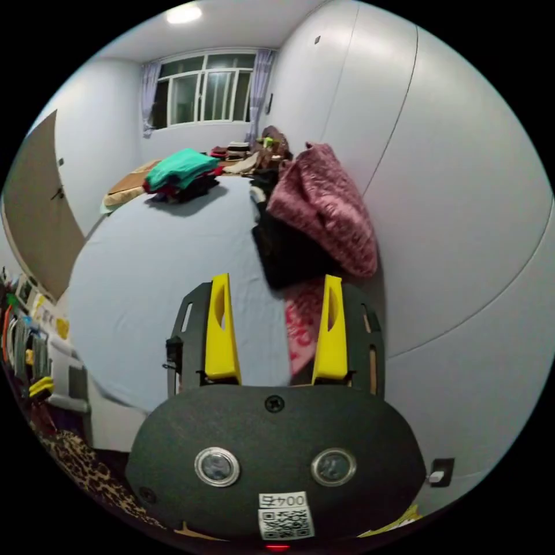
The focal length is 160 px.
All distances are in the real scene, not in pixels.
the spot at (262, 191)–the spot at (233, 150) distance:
212.0 cm
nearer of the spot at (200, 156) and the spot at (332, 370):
the spot at (332, 370)
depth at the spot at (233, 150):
195.1 cm
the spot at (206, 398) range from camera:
4.4 cm
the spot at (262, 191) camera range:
71.6 cm
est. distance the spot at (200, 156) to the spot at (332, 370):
115.2 cm
